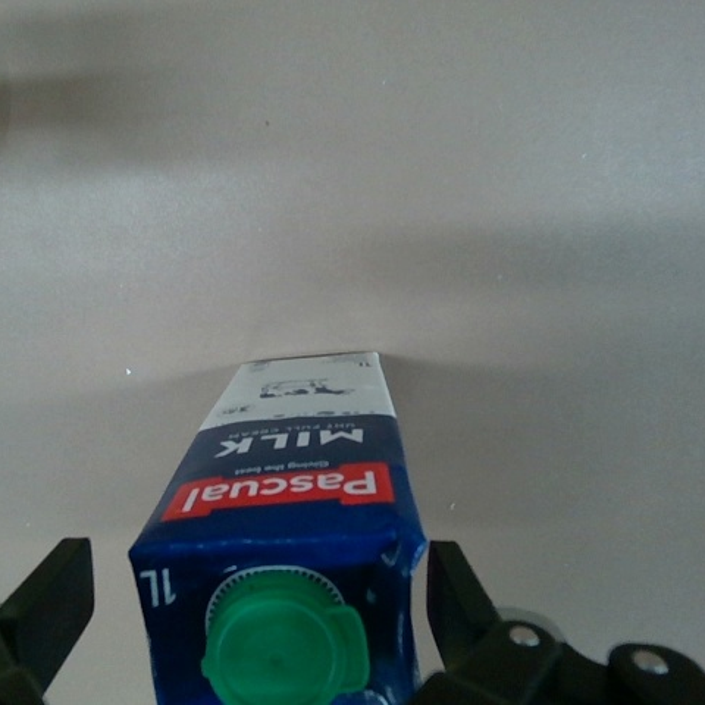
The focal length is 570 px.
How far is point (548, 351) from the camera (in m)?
0.305
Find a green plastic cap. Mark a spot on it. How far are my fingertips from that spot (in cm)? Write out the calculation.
Where the fingertips would meet: pixel (259, 574), depth: about 16.4 cm
Green plastic cap: pixel (285, 645), depth: about 11.8 cm
Forward = object depth - fingertip depth = 11.8 - 16.4 = -4.6 cm
Right of the fingertips: about 0.8 cm
Down from the fingertips: about -0.2 cm
Total distance = sqrt(forward^2 + right^2 + down^2) = sqrt((-4.6)^2 + 0.8^2 + (-0.2)^2) = 4.7 cm
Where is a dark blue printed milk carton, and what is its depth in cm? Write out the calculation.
Location: (276, 554)
Edge pixels: (144, 528), (420, 528)
Apparent span = 420 - 144 = 276 px
True span: about 6.4 cm
Distance = focal length * true span / apparent span = 570 * 6.4 / 276 = 13.2 cm
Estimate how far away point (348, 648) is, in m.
0.120
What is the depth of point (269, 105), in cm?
28.3
